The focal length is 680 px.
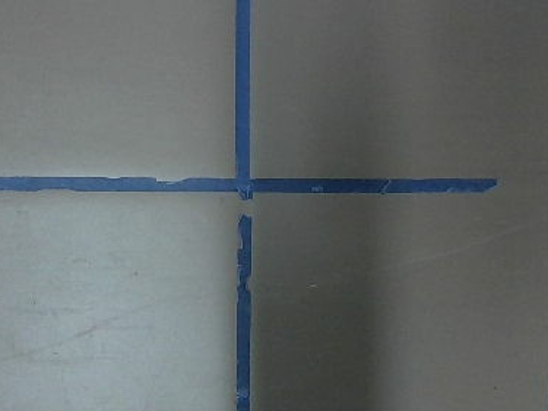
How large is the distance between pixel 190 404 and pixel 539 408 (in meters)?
0.27

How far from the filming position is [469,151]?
1.632 feet

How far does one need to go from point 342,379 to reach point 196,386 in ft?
0.36

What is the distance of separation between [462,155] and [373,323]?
13.9cm

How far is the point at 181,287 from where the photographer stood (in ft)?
1.61

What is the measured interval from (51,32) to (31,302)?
0.623 ft

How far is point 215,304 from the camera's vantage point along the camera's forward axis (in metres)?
0.49

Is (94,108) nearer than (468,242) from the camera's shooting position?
Yes

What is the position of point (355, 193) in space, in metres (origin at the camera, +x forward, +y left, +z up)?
(0.493, -0.059, 0.008)

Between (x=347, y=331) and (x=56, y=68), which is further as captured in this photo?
(x=347, y=331)

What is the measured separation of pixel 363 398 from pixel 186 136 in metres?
0.23

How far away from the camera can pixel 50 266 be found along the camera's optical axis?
480 millimetres

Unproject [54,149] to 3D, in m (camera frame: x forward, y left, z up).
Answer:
(0.472, 0.154, 0.039)

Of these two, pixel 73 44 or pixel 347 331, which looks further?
pixel 347 331

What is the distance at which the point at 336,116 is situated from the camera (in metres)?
0.49

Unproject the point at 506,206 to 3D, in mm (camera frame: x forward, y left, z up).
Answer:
(504, -170, -1)

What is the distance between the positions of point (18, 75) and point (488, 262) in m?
0.36

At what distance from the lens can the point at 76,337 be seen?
0.49 meters

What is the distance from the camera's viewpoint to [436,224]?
19.71 inches

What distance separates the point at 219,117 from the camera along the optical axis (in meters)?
0.48

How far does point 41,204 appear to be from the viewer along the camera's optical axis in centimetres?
47.5
